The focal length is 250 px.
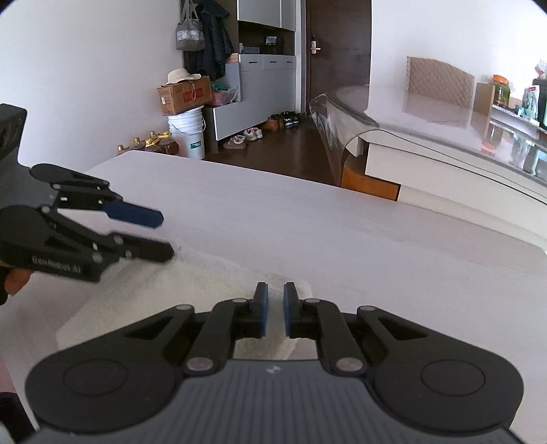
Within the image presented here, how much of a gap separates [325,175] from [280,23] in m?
2.079

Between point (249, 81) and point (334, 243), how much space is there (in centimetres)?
252.8

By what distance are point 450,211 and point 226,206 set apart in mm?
276

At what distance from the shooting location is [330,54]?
8.807 feet

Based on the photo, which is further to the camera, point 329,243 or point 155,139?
point 155,139

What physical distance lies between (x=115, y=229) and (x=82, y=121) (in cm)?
172.4

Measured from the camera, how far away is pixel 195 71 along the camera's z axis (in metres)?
1.930

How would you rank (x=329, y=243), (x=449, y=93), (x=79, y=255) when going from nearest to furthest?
(x=79, y=255), (x=329, y=243), (x=449, y=93)

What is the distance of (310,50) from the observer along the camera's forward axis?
2.765 m

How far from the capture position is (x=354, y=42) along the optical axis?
2.428 meters

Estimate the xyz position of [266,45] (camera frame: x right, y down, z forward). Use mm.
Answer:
(-99, -2389, 2620)

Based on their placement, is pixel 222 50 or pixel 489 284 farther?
pixel 222 50

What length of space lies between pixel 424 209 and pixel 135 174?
437 mm

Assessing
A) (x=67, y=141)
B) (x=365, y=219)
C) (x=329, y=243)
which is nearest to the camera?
(x=329, y=243)

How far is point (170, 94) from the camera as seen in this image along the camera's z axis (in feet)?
5.345

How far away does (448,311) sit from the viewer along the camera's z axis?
0.519ft

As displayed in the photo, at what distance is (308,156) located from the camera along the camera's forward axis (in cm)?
215.7

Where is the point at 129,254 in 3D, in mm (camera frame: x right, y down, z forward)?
(-106, 17, 164)

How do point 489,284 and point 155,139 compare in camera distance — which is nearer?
point 489,284

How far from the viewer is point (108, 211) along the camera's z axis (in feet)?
0.609

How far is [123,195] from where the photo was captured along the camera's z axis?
0.319 meters

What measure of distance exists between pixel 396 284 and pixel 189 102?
208.0 centimetres

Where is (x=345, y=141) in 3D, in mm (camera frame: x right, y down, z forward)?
(96, -121, 318)
